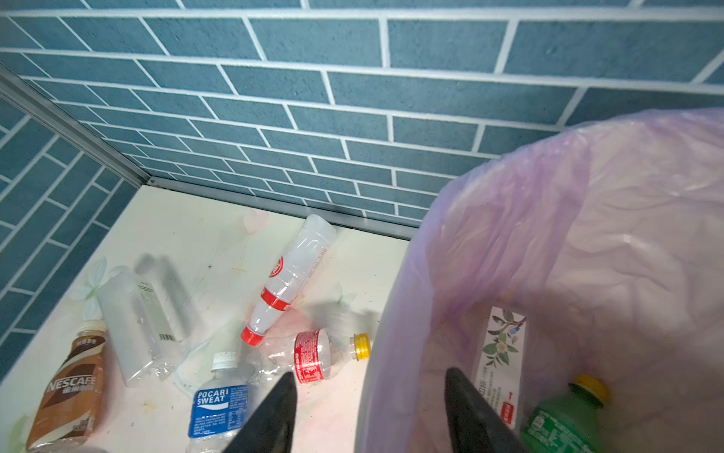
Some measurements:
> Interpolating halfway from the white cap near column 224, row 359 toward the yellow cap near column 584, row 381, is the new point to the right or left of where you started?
Right
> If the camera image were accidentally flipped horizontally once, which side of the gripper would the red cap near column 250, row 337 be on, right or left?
Right
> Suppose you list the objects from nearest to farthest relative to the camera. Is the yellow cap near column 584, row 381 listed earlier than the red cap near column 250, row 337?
Yes
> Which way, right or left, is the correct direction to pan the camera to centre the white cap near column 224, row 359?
Left
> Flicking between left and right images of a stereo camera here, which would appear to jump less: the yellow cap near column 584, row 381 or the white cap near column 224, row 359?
The white cap
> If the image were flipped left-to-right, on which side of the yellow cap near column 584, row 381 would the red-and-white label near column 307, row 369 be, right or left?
Right
